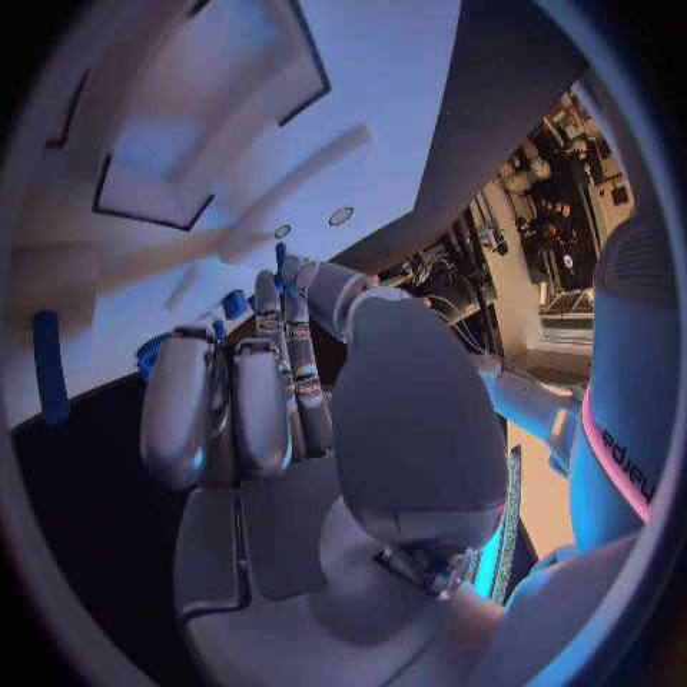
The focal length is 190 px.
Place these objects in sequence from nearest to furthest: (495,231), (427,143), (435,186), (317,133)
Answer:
(317,133) < (427,143) < (435,186) < (495,231)

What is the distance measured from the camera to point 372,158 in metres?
0.10

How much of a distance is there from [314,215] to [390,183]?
72 mm

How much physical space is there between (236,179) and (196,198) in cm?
2.6

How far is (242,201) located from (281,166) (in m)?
0.03

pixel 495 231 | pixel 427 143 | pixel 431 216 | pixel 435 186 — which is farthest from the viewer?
pixel 495 231

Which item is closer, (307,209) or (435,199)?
(307,209)

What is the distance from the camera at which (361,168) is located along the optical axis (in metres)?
0.10

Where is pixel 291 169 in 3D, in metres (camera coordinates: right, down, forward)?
(-0.024, -0.071, 0.082)

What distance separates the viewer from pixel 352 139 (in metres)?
0.08

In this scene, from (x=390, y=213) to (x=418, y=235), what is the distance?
22.4cm

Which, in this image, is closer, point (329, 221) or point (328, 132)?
point (328, 132)

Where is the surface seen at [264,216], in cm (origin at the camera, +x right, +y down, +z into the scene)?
(-4.4, -6.0, 10.0)

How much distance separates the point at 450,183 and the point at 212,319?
0.32 metres

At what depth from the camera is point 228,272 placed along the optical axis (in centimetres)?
13.5

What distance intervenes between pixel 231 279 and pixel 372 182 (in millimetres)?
132

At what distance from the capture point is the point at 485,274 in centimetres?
50.6

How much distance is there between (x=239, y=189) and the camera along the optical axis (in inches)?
2.95

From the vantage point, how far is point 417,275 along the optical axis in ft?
4.39

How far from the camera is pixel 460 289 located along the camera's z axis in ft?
4.02

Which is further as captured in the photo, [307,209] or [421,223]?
[421,223]

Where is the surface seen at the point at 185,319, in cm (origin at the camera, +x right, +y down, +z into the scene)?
(-15.4, -1.8, 15.6)

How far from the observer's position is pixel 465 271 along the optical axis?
523mm
